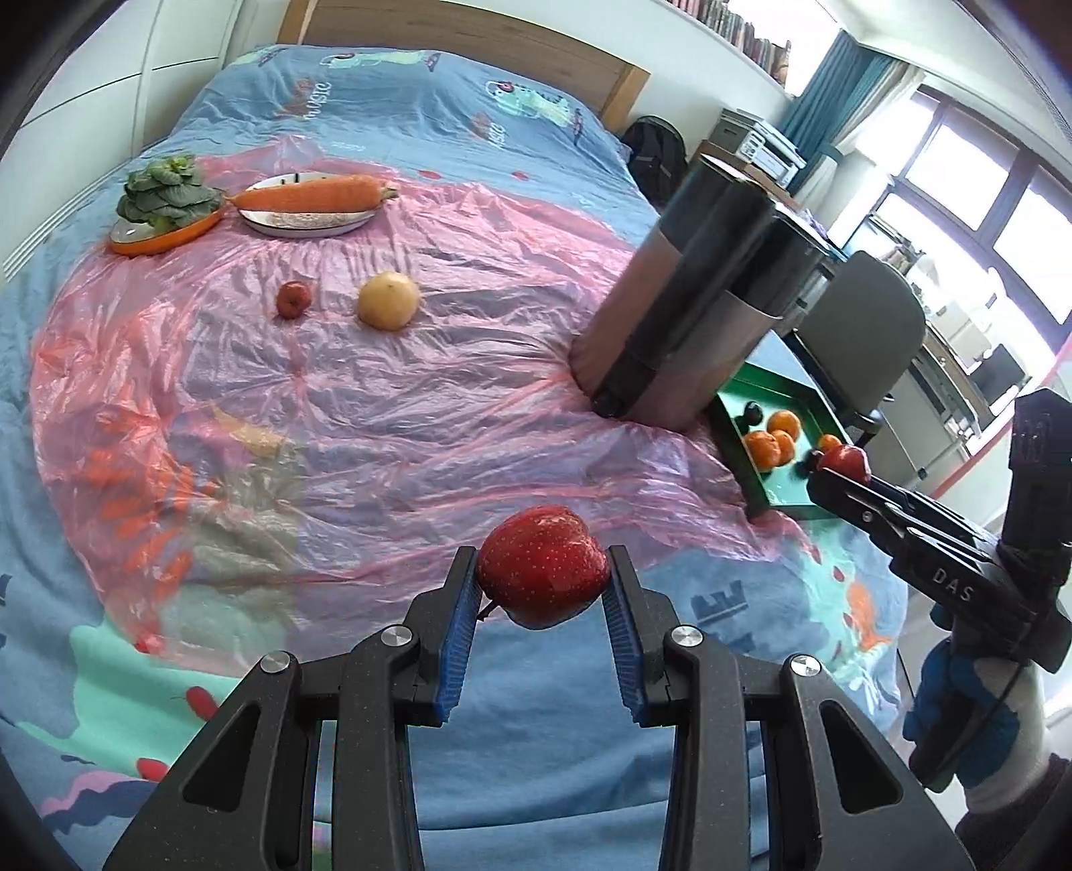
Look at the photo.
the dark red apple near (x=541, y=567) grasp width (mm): 32
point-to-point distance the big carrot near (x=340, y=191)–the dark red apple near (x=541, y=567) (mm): 496
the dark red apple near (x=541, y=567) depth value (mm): 99
